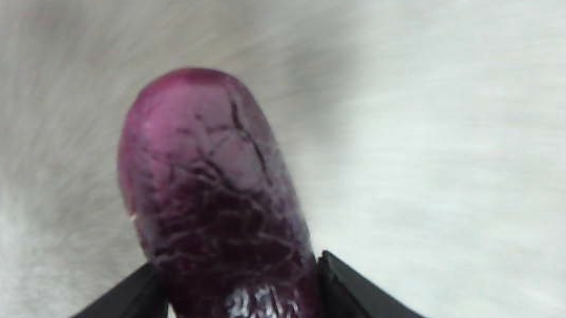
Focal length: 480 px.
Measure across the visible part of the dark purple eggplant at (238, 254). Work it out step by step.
Physical span ≈ 3.6 cm
Edge pixels: (162, 284), (307, 228)
Apparent span = √((307 - 162)² + (284 - 228)²) = 155 px
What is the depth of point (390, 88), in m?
0.188
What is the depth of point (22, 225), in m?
0.158
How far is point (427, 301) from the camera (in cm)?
20.9
